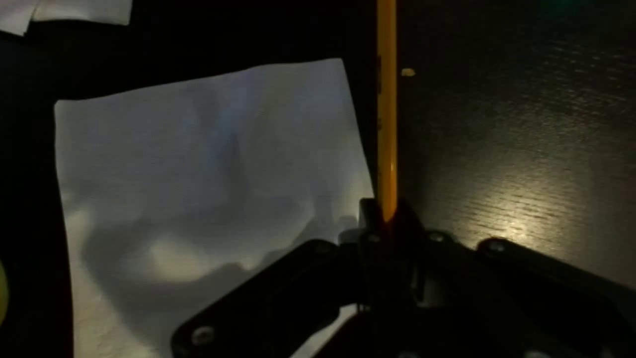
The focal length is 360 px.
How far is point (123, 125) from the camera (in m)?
0.207
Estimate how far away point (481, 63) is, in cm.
21.6
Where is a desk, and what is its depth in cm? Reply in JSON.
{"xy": [522, 130], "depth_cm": 20.6}
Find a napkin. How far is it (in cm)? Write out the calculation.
Location: (213, 153)
Edge pixels: (66, 237), (371, 184)
Span in the image = sqrt((371 - 66)^2 + (237 - 184)^2) = 310 px
Physical span ≈ 16.4 cm
Distance from the camera = focal length * physical span / span in the image = 360 * 16.4 / 310 = 19.0 cm
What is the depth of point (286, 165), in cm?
20.1
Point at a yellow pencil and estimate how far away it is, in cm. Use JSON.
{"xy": [386, 124], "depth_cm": 15.0}
